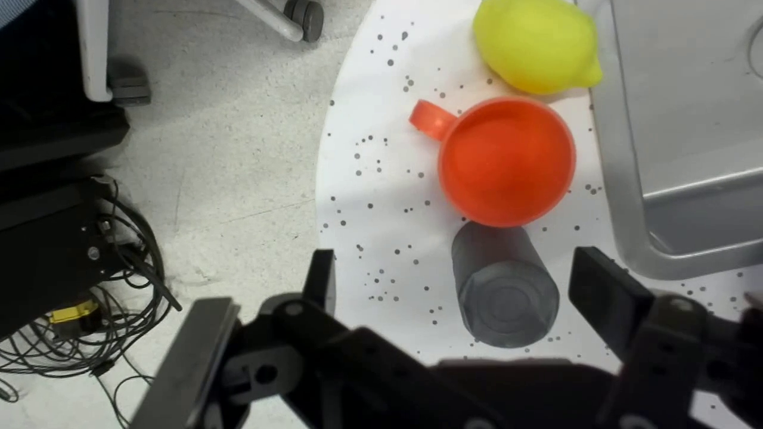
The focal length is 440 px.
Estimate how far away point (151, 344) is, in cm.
99.8
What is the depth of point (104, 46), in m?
0.696
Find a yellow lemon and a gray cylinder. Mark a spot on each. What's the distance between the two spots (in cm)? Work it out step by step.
Yellow lemon: at (533, 33), depth ≈ 18.0 cm
Gray cylinder: at (507, 291), depth ≈ 18.2 cm
Gap in the image plane ≈ 10.7 cm
Depth gap = 18.2 - 18.0 = 0.2 cm
Distance = √(gap in the image plane² + depth gap²) = √(10.7² + 0.2²) = 10.7 cm
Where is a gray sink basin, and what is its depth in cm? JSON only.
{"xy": [679, 91], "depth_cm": 26.4}
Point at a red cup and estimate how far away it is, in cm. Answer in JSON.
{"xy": [507, 151], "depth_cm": 22.3}
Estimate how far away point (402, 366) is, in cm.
8.6
